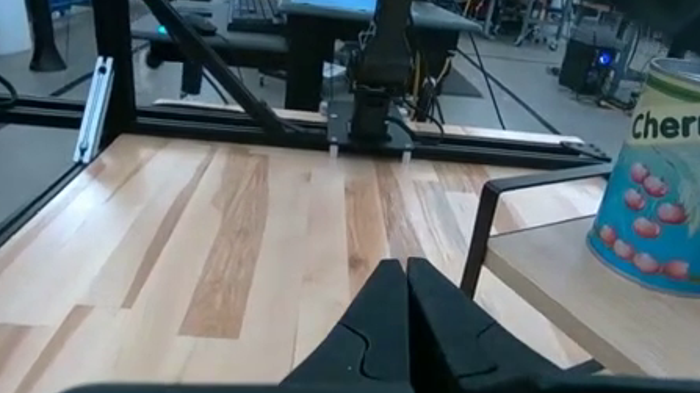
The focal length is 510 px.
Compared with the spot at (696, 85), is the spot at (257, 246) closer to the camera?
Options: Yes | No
No

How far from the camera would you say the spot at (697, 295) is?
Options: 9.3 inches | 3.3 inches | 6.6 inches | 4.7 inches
9.3 inches

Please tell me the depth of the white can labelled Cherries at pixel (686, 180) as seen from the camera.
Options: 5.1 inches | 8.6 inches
8.6 inches

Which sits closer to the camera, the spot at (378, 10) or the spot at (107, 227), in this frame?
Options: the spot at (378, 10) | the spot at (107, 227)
the spot at (107, 227)

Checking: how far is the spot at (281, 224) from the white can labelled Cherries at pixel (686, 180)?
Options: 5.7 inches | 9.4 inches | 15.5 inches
15.5 inches

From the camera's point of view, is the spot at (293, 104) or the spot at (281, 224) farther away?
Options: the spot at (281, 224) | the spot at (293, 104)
the spot at (293, 104)

